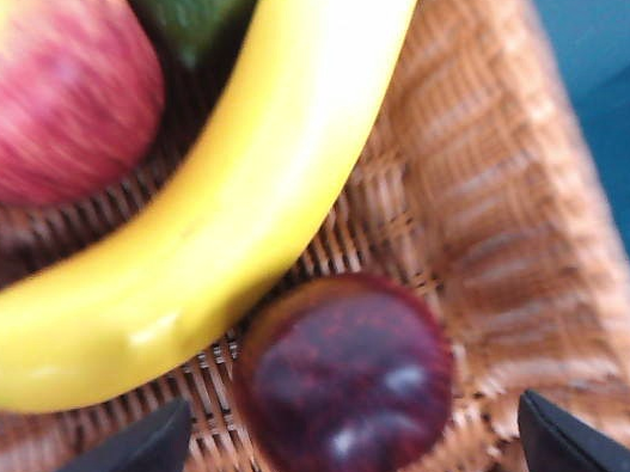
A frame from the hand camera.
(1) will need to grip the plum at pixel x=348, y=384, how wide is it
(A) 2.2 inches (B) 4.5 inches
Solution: (A) 2.2 inches
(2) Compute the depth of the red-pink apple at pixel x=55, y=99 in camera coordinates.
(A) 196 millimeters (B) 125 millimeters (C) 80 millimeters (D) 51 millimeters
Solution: (B) 125 millimeters
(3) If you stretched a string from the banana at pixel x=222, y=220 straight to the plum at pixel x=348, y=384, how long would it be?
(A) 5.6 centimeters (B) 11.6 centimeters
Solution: (A) 5.6 centimeters
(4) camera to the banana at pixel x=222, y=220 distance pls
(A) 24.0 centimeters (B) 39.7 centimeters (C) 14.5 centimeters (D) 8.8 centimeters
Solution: (C) 14.5 centimeters
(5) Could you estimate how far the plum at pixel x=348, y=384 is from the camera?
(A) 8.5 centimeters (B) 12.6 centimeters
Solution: (B) 12.6 centimeters
